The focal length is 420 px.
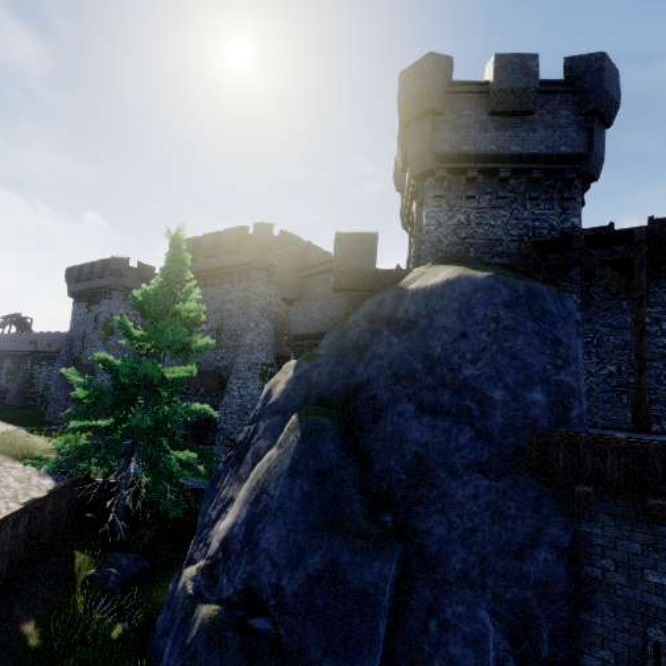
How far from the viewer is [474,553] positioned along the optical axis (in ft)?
25.2

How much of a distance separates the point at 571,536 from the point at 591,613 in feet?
4.24

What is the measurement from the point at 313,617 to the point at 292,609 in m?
0.40

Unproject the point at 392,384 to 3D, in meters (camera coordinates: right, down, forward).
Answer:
(1.43, 1.25, 10.18)

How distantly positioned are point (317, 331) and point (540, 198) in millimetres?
8499

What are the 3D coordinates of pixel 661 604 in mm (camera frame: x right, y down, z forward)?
(5383, 4461, 6849)

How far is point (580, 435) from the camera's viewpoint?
7838 millimetres

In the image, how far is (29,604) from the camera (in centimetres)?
962

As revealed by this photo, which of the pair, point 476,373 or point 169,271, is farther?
point 169,271

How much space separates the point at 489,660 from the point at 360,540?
2.78 metres

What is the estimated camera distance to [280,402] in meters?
11.9

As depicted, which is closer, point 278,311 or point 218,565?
point 218,565

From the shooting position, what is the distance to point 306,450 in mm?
9163

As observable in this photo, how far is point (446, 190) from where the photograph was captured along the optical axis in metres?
14.2

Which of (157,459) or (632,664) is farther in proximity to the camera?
(157,459)

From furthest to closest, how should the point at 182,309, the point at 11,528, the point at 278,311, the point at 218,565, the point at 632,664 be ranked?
the point at 278,311
the point at 182,309
the point at 11,528
the point at 218,565
the point at 632,664

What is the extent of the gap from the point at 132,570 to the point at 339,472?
27.0 feet

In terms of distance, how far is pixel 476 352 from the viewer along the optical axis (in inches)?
376

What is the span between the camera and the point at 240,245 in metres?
30.8

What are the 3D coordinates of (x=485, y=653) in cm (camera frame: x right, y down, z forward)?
(257, 538, 698)

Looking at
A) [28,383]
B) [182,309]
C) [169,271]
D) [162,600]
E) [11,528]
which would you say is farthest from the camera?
[28,383]

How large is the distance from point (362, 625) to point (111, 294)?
42437mm

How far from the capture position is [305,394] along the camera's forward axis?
11432 millimetres
